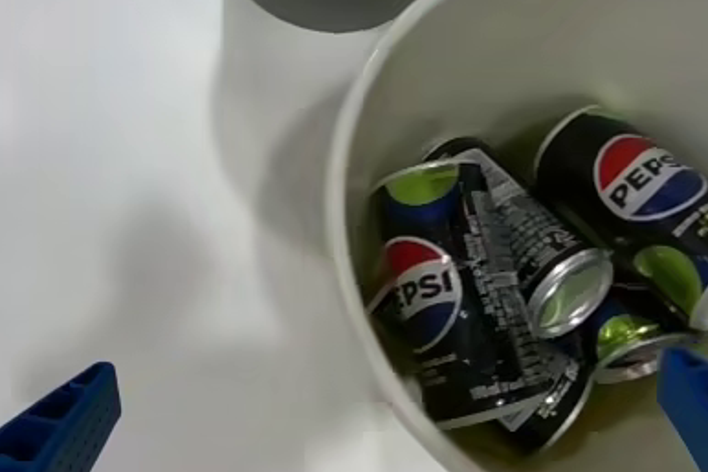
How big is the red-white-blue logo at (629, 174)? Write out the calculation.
True size ≈ 4.5 cm
Edges: (599, 154), (683, 210)
Apparent size = √((683 − 599)² + (210 − 154)²) = 101 px
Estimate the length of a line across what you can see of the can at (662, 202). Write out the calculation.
True size ≈ 4.9 cm
Edges: (617, 255), (692, 169)
Apparent size = √((692 − 617)² + (255 − 169)²) = 114 px
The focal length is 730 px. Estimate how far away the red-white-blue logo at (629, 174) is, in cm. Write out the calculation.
Distance from the camera = focal length × true size ÷ apparent size = 730 × 4.5 ÷ 101 = 32.5 cm
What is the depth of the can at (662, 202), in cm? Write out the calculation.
Distance from the camera = focal length × true size ÷ apparent size = 730 × 4.9 ÷ 114 = 31.4 cm
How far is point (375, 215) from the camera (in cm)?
31.4
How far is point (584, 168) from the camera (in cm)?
33.3
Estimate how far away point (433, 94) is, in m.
0.313
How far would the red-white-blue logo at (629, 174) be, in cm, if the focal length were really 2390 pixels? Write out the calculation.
Distance from the camera = focal length × true size ÷ apparent size = 2390 × 4.5 ÷ 101 = 106.5 cm
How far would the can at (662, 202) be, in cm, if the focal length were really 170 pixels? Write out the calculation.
Distance from the camera = focal length × true size ÷ apparent size = 170 × 4.9 ÷ 114 = 7.3 cm
